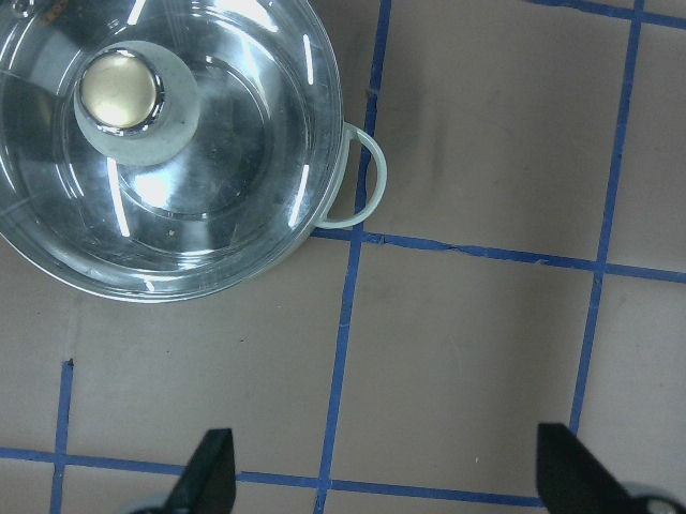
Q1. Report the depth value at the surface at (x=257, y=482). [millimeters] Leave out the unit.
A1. 469

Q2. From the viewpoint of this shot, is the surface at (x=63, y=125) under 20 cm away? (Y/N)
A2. N

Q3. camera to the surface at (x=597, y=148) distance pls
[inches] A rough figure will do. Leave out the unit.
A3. 18

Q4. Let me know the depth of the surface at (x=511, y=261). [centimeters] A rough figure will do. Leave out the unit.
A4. 47

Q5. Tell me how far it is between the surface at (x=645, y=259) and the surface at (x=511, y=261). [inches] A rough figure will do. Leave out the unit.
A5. 5

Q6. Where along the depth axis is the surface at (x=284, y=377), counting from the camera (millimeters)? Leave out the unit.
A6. 464

